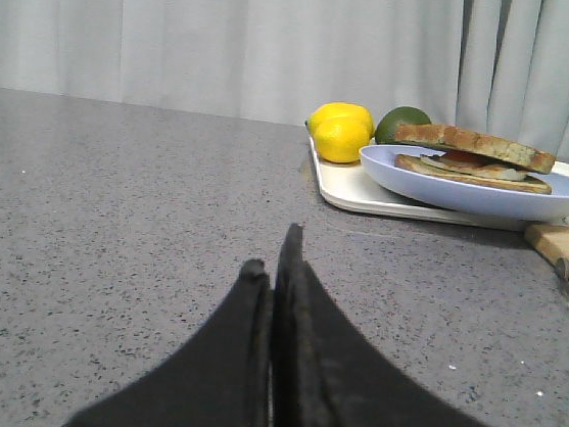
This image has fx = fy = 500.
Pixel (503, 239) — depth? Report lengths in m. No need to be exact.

Approximately 0.45 metres.

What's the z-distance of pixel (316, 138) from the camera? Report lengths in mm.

About 590 millimetres.

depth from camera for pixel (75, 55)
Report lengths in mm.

About 730 millimetres from the camera.

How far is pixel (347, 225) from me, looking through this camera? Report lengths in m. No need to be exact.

The camera is 0.44 metres from pixel (347, 225).

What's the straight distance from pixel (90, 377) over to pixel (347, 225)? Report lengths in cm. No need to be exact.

Best guess: 26 centimetres.

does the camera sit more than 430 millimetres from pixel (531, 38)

Yes.

